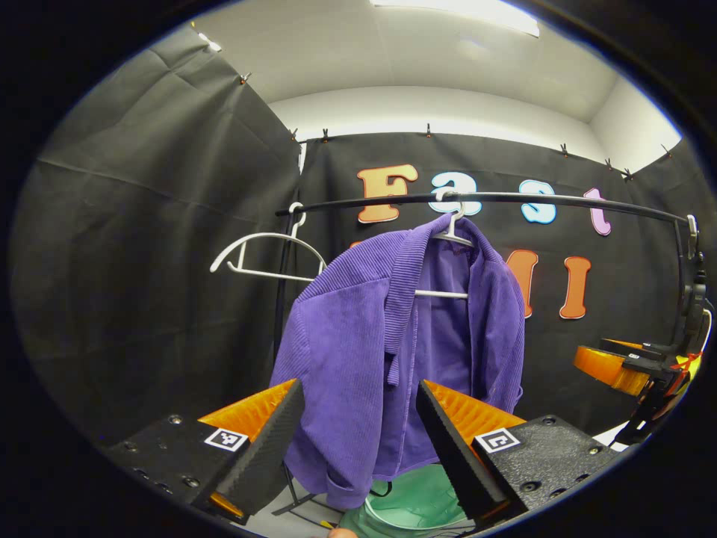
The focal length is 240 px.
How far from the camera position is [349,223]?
3.379 feet

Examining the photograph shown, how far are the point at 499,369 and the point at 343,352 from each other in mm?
251

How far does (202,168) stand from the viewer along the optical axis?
1.603 ft

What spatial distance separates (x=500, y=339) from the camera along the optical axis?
30.7 cm

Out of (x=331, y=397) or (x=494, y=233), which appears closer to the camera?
(x=331, y=397)

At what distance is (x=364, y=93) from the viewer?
59.93 inches

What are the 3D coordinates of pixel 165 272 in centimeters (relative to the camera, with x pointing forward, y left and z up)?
(40.5, 43.1, -0.6)

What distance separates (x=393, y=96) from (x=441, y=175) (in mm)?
1290

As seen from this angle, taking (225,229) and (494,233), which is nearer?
(225,229)

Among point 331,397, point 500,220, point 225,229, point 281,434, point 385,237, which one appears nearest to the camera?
point 281,434

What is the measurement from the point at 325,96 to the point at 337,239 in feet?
5.54

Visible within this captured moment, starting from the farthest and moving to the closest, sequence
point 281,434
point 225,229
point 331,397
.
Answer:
point 225,229 > point 331,397 > point 281,434

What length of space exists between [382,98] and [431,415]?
7.234 ft

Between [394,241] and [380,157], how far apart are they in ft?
3.06

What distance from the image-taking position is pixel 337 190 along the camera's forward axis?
1.07 metres

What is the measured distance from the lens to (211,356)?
0.53m

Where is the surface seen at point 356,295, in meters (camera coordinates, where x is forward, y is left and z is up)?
(0.283, 0.002, -0.036)

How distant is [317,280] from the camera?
0.28 meters

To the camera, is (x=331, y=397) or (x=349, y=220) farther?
(x=349, y=220)

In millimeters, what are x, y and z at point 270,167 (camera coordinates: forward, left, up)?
(869, 368, 485)

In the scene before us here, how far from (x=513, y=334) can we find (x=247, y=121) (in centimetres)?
102.5

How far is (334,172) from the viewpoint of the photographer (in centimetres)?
109.4

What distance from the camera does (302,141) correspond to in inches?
46.47
